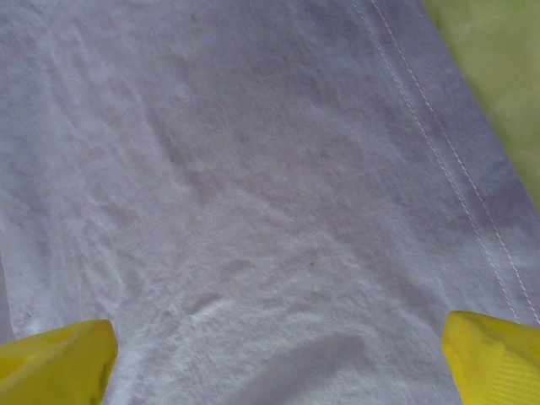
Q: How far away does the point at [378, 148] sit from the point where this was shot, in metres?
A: I'd say 0.143 metres.
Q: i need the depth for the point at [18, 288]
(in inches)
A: It's 12.1 inches away.
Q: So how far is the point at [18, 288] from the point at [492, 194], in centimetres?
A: I'd say 38.4 centimetres.
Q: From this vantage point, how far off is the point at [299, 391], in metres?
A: Approximately 0.189 metres.
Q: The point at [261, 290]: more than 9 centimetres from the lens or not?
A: Yep
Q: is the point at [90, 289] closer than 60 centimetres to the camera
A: Yep
